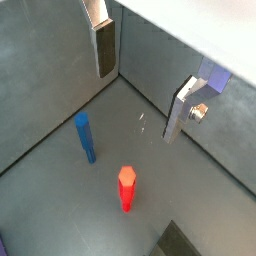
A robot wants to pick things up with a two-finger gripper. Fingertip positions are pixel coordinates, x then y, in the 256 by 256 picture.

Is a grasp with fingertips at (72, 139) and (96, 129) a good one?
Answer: Yes

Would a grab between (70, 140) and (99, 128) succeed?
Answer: Yes

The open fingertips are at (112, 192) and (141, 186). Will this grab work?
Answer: Yes

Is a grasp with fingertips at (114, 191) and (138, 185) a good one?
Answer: Yes

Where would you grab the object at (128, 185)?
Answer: [[111, 187], [141, 189]]

